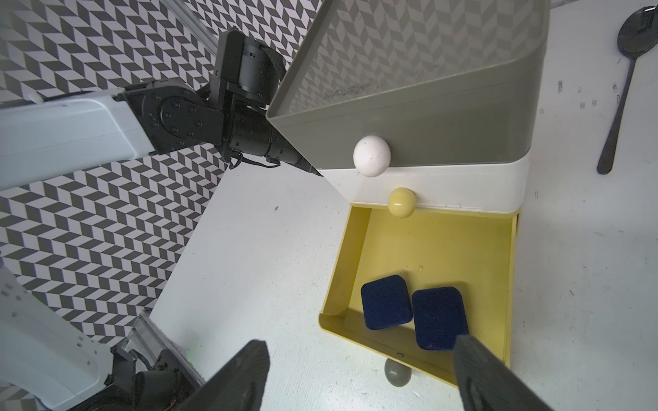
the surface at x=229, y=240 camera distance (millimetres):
538
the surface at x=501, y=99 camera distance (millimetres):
114
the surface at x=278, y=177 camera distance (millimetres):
540
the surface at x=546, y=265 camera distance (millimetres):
237
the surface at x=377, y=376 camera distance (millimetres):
274
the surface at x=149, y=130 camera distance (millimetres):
228
